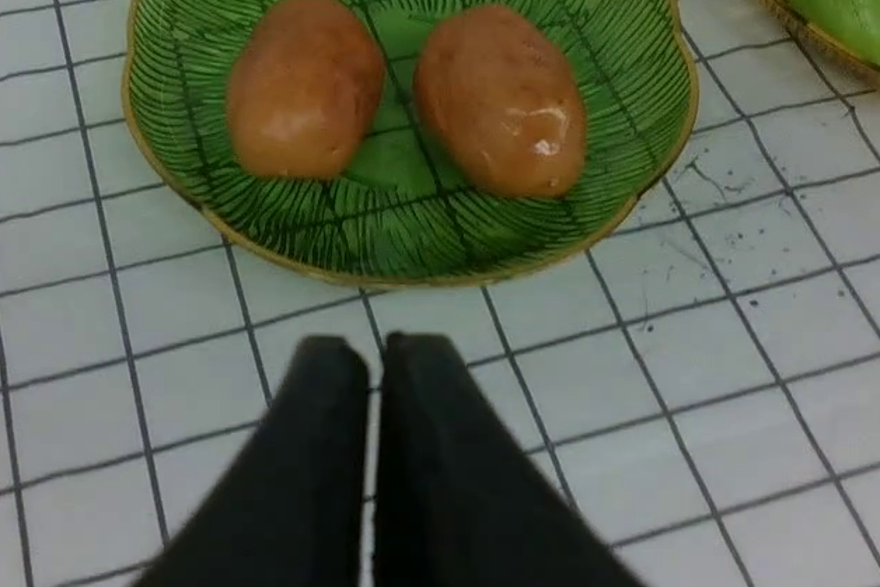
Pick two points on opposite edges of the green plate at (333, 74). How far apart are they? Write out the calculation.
Real span ≈ 24.2 cm
Edge pixels: (125, 78), (692, 69)
Span in the image = √((692 − 125)² + (78 − 69)²) = 567 px
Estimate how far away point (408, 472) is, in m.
0.093
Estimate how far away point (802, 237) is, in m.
0.531
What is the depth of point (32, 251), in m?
0.523
